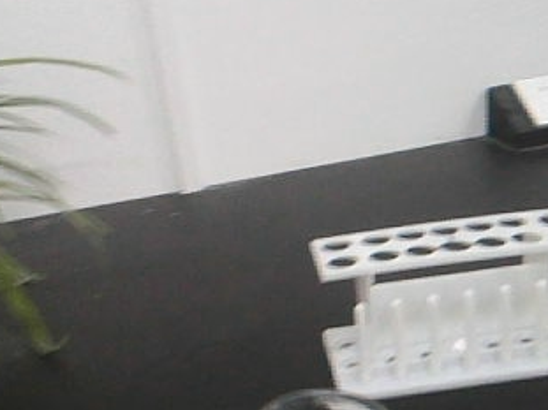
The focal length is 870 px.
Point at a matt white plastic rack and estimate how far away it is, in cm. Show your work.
Location: (485, 324)
Edge pixels: (456, 218), (478, 384)
Span in pixels = √((478 - 456)² + (384 - 218)²) = 167 px
Real span ≈ 13.7 cm
Distance from the camera = focal length × real span / span in pixels = 870 × 13.7 / 167 = 71.4 cm
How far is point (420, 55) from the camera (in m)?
1.172
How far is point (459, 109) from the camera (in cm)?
122.2
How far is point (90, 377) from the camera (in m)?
0.718
